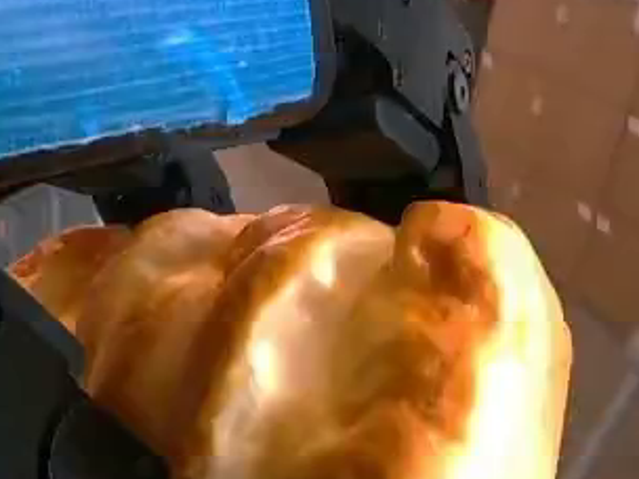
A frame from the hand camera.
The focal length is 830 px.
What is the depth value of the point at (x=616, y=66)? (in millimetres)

2146 millimetres

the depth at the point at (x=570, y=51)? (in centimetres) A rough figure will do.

231 centimetres

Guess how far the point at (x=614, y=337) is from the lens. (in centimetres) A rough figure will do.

215 centimetres

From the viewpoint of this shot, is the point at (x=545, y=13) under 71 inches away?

no

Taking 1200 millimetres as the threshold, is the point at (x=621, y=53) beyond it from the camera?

yes

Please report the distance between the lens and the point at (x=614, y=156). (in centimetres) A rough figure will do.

215 centimetres

